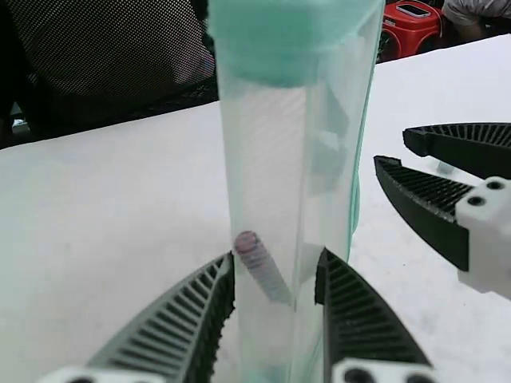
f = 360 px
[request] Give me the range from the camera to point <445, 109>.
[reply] roughly 0.395m
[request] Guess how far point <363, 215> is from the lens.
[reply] roughly 0.303m
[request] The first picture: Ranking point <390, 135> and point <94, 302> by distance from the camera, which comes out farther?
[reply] point <390, 135>
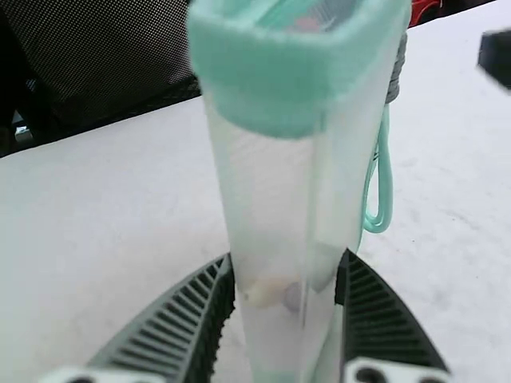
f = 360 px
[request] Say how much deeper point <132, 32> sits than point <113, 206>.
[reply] roughly 0.192m
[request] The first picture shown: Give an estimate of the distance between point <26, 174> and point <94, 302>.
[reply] roughly 0.205m
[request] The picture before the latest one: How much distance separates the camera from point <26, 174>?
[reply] roughly 0.396m
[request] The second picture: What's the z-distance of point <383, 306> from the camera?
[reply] roughly 0.098m
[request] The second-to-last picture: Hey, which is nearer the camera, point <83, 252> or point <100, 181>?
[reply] point <83, 252>
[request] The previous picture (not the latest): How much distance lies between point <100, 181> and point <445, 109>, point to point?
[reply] roughly 0.375m
